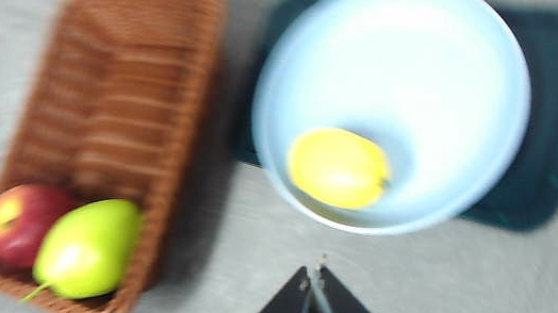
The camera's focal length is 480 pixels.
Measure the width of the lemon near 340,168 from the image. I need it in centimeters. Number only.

5.2

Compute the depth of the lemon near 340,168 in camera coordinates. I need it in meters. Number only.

0.319

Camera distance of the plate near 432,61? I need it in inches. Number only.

14.4

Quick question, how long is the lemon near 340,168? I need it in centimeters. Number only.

7.5

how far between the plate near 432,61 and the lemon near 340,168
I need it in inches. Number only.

4.8

